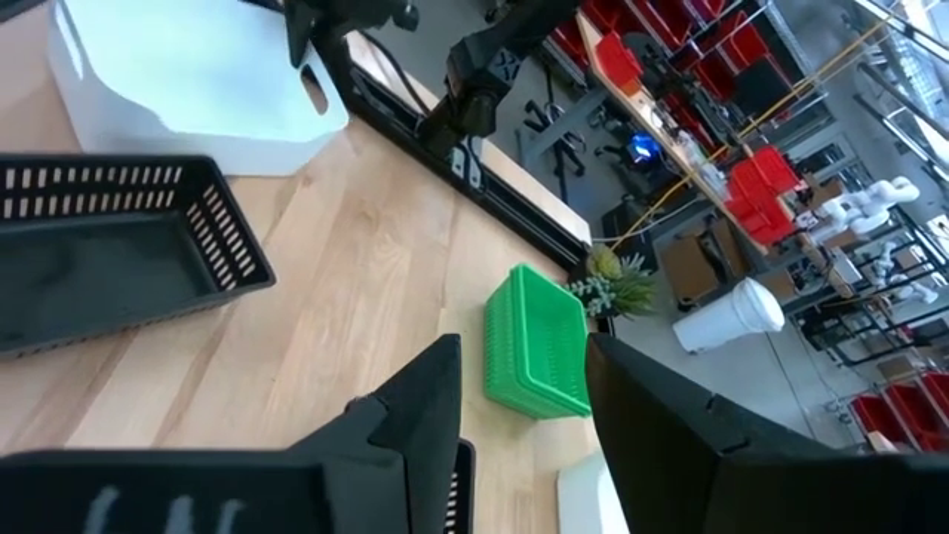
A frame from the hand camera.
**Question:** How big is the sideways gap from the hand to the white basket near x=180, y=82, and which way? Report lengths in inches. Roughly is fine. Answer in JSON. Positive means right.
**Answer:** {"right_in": -10}

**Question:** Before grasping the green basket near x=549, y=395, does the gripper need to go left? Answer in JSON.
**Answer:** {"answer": false}

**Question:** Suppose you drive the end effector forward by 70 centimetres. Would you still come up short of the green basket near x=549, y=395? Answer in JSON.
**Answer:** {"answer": false}

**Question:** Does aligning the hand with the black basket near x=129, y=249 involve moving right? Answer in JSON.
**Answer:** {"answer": false}

